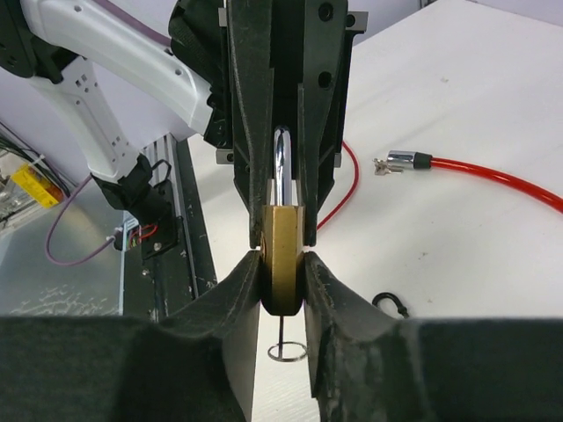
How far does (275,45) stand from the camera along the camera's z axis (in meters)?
0.17

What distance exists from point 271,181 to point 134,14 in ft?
0.82

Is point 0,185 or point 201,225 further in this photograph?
point 0,185

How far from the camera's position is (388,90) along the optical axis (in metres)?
0.65

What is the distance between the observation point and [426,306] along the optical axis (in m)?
0.37

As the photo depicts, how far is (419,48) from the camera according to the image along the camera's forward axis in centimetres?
69.8

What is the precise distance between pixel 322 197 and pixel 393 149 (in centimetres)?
39.3

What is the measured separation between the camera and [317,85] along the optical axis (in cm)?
16.2

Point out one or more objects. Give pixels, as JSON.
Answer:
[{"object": "thin wire key ring", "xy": [288, 352]}]

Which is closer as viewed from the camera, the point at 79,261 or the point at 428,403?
the point at 428,403

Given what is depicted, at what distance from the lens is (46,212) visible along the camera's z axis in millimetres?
858

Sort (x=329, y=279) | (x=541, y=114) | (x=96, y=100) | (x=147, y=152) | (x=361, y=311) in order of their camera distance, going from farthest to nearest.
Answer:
(x=147, y=152) > (x=541, y=114) > (x=96, y=100) > (x=329, y=279) > (x=361, y=311)

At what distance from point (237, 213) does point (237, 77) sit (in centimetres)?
43.4

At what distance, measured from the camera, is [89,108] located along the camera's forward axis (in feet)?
1.43

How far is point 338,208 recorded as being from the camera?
0.50 meters

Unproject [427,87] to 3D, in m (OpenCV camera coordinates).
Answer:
(0.255, -0.228, 0.612)

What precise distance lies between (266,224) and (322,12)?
0.349 feet

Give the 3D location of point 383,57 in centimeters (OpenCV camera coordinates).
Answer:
(20.9, -33.5, 72.8)
